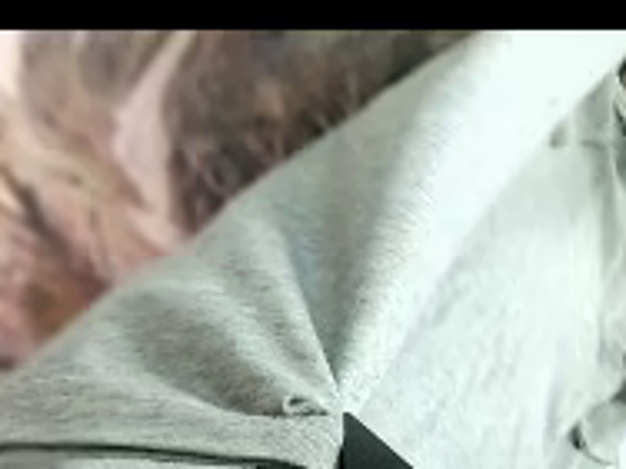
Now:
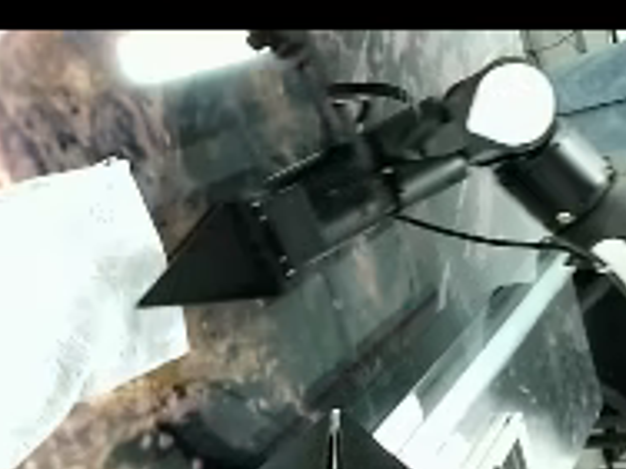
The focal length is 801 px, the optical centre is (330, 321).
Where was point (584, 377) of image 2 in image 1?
out of view
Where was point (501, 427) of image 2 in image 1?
out of view
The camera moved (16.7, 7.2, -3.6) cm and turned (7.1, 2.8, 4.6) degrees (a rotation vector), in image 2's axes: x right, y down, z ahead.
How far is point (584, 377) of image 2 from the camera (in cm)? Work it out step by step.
Same point in image 1: out of view, so can't triangulate
Estimated depth ≈ 122.3 cm
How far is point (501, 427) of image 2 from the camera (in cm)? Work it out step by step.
Same point in image 1: out of view, so can't triangulate
Estimated depth ≈ 93.9 cm
